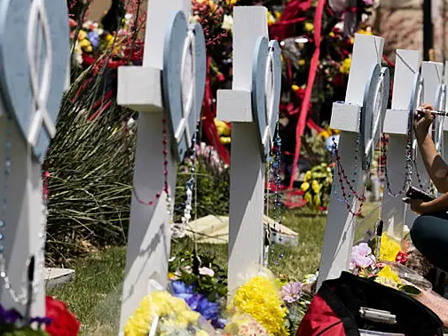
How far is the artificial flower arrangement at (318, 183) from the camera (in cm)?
881.2
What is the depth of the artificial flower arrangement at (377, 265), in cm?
489.5
